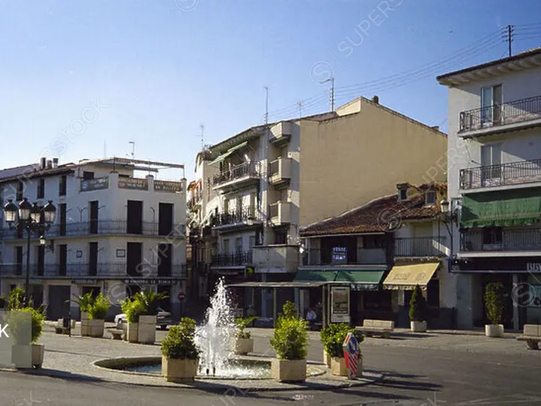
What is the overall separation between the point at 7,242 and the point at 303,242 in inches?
1173

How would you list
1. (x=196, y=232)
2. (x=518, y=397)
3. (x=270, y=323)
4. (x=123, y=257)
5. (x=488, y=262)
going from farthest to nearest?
(x=196, y=232) > (x=123, y=257) > (x=270, y=323) > (x=488, y=262) > (x=518, y=397)

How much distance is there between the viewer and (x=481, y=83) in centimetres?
3980

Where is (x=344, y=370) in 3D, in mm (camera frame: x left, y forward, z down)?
(-1843, 19748, 4198)

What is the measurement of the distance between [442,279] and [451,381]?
2223 cm

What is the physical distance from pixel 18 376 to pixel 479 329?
26.2m

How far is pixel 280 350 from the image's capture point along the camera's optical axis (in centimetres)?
1858

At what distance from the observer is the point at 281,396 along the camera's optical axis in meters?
16.6

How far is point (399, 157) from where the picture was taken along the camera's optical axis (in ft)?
171

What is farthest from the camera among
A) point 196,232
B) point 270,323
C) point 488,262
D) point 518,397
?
point 196,232

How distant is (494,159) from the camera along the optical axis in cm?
3916

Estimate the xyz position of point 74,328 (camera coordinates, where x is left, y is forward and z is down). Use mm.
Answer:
(10159, 40513, 6488)

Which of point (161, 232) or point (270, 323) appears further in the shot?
point (161, 232)

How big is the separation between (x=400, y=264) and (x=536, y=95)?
11.6 metres

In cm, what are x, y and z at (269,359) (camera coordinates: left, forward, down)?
(2, 2422, 482)

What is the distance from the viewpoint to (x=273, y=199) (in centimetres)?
5307

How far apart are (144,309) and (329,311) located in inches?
298

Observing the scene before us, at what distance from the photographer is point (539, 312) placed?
122 ft

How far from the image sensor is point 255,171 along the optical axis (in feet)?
180

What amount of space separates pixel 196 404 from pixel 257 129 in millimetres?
39720

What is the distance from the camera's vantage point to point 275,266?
163ft

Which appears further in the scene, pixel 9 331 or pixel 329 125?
pixel 329 125

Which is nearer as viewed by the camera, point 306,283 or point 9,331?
point 9,331
